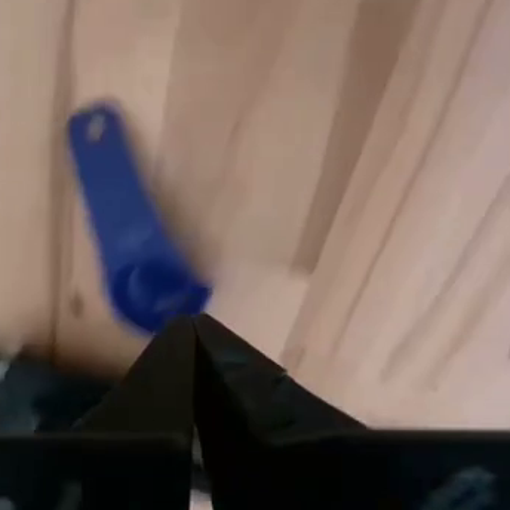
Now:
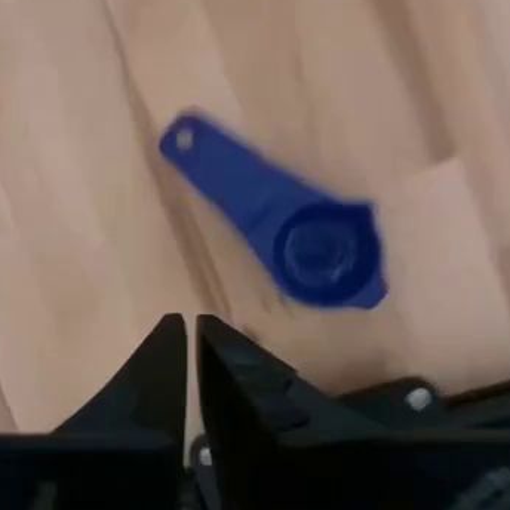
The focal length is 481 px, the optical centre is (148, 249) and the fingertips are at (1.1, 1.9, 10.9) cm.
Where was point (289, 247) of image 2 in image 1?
[131, 278]
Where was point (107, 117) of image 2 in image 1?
[29, 60]
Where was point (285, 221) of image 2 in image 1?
[136, 261]
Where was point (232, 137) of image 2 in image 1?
[135, 158]
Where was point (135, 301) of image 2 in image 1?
out of view
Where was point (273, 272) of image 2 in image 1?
[110, 283]
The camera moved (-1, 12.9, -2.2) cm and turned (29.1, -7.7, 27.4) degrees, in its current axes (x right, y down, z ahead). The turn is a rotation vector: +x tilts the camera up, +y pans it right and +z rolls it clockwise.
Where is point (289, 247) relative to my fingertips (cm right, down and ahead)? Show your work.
Match in image 1: (131, 278)
Lens distortion: small
With the camera's turn undone = (131, 278) rotated by (-29.1, 7.7, -27.4) degrees = (282, 535)
Shift in y = 535 - 247 = 288 px
Pixels from centre = 535 - 249 = 286 px
Depth = (focal length * move down - pixels from centre * move ahead) / shift = (481 * 12.9 - 286 * (-2.2)) / 288 = (6204.9 - (-629.2)) / 288 = 6834.1 / 288 = 23.7 cm
Right of the camera = (x - centre x) * depth / focal length = (289 - 148) * 23.7 / 481 = 6.9 cm
Down from the camera = (y - centre y) * depth / focal length = (247 - 249) * 23.7 / 481 = -0.1 cm
Offset = (right, down, depth) - fingertips = (6.9, -0.1, 23.7) - (1.1, 1.9, 10.9) = (5.8, -2.0, 12.8) cm
Would closing now pinch that exact spot? no
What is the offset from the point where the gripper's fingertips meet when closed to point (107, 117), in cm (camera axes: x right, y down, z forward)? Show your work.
Match in image 1: (29, 60)
Lens distortion: small
With the camera's turn undone = (29, 60) rotated by (-29.1, 7.7, -27.4) degrees = (86, 362)
Shift in y = 362 - 117 = 245 px
Pixels from centre = 362 - 249 = 113 px
Depth = (focal length * move down - pixels from centre * move ahead) / shift = (481 * 12.9 - 113 * (-2.2)) / 245 = (6204.9 - (-248.6)) / 245 = 6453.5 / 245 = 26.3 cm
Right of the camera = (x - centre x) * depth / focal length = (107 - 148) * 26.3 / 481 = -2.2 cm
Down from the camera = (y - centre y) * depth / focal length = (117 - 249) * 26.3 / 481 = -7.2 cm
Offset = (right, down, depth) - fingertips = (-2.2, -7.2, 26.3) - (1.1, 1.9, 10.9) = (-3.3, -9.1, 15.4) cm
Would closing now pinch that exact spot? no
